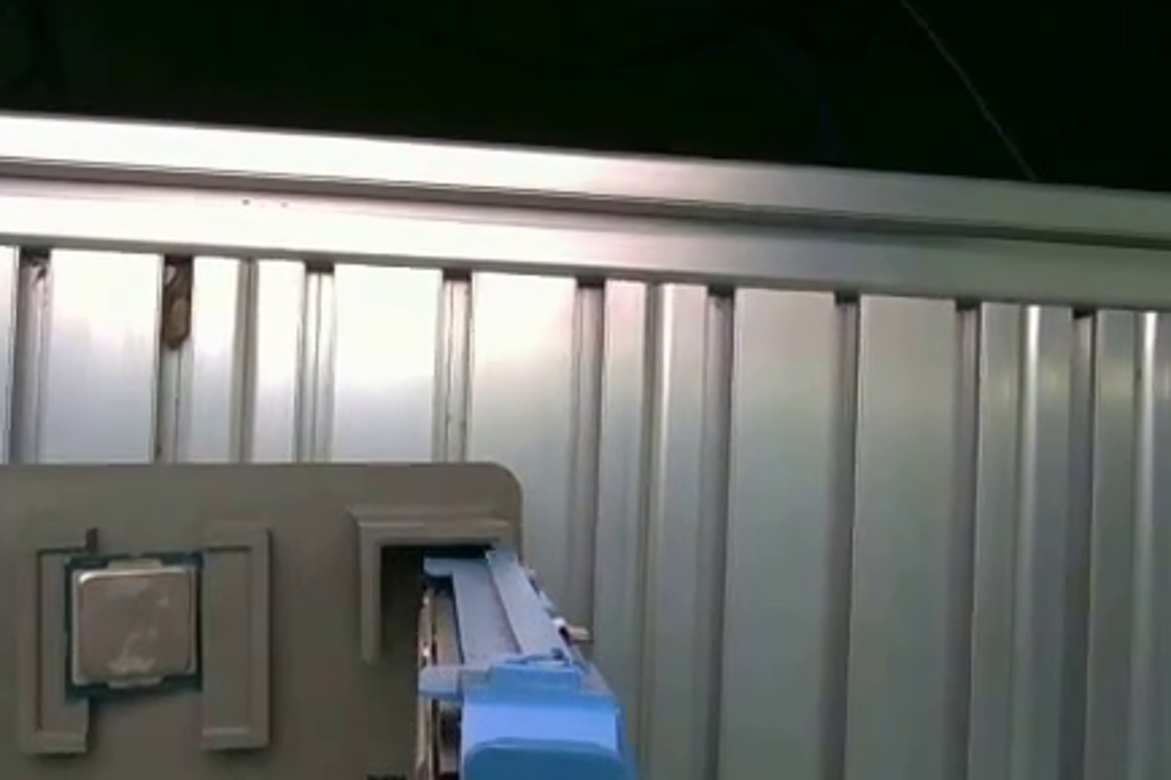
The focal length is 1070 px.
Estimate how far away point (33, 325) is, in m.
0.302
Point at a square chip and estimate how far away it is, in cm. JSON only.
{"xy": [133, 605], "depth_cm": 28.4}
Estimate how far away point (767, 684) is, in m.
0.321
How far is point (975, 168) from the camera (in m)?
1.234
